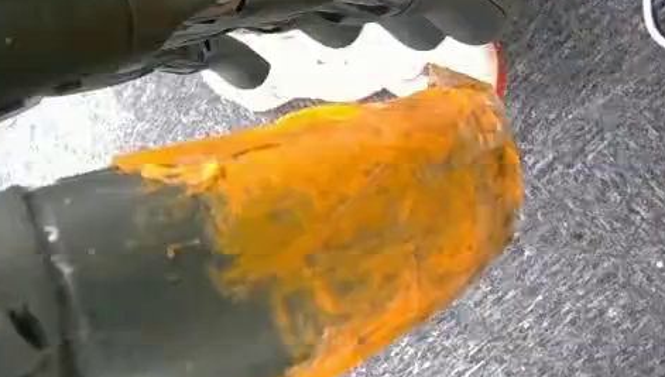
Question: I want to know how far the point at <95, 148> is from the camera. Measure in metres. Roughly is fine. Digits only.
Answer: 1.11

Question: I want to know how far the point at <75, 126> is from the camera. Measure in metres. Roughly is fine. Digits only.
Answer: 1.17

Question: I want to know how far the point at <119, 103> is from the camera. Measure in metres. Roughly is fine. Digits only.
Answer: 1.09

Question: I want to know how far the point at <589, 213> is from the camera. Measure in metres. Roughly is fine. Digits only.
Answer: 0.59

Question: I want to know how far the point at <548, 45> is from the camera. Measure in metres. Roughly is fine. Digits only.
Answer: 0.64

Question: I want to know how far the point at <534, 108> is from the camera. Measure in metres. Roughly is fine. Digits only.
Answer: 0.64

